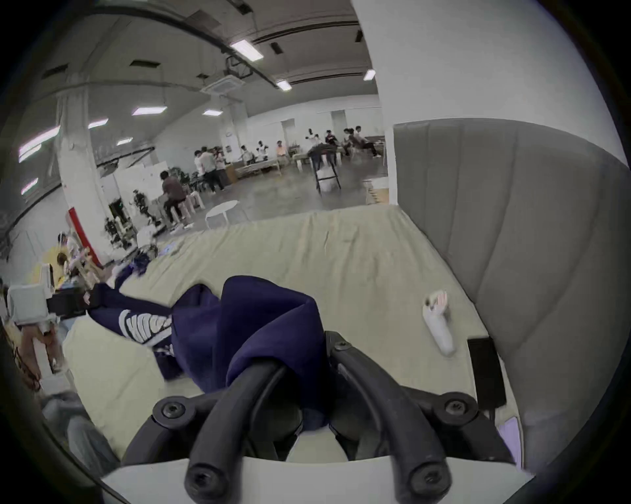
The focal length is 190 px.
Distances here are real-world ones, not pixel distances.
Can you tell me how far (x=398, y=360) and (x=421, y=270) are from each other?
26.5 cm

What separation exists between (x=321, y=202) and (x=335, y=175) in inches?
23.65

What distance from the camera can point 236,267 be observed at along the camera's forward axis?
0.617 metres

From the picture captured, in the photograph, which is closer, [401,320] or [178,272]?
[401,320]

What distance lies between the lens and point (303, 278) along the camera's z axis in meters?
0.513

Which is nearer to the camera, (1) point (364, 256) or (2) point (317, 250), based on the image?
(1) point (364, 256)

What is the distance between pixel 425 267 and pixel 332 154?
268.2 cm

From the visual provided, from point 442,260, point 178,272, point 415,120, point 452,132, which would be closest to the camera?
point 452,132

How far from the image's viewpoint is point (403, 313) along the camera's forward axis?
1.170 ft

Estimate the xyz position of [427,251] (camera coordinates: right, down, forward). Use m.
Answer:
(0.343, -0.005, 0.511)

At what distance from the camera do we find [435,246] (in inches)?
19.35

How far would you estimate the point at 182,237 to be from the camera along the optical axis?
3.413 ft

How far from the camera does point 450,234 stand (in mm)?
395

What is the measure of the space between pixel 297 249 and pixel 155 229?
408.2cm

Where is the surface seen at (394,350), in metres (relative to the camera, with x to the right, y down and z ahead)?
(0.145, 0.180, 0.293)

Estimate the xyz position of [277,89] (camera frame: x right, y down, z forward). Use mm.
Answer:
(-1363, -5866, 4927)

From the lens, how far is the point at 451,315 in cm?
31.8

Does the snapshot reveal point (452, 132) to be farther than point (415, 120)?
No

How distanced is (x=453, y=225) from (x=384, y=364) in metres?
0.353

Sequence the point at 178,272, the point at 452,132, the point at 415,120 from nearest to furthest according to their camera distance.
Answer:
1. the point at 452,132
2. the point at 415,120
3. the point at 178,272

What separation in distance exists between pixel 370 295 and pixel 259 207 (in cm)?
288.8

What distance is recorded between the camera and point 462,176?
294 millimetres

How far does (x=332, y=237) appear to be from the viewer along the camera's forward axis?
2.216 feet
